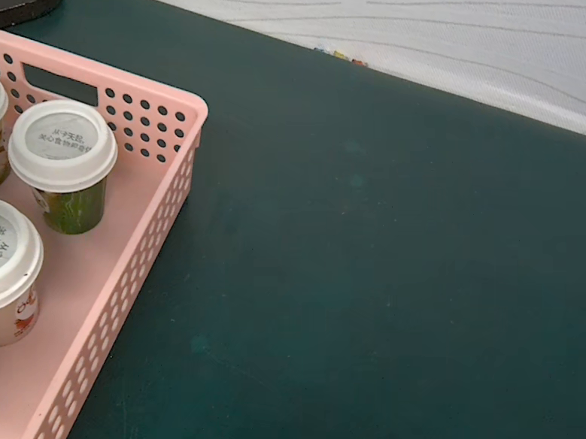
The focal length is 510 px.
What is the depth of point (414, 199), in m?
0.479
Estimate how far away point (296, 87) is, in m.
0.553
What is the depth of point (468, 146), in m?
0.534
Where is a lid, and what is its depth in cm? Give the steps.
Position in the image: (62, 143)
Edge pixels: (8, 146), (116, 146)
Apparent size = 116 - 8 = 108 px
Physical size: about 7.2 cm
Distance from the camera = focal length * physical size / apparent size = 510 * 7.2 / 108 = 34.0 cm
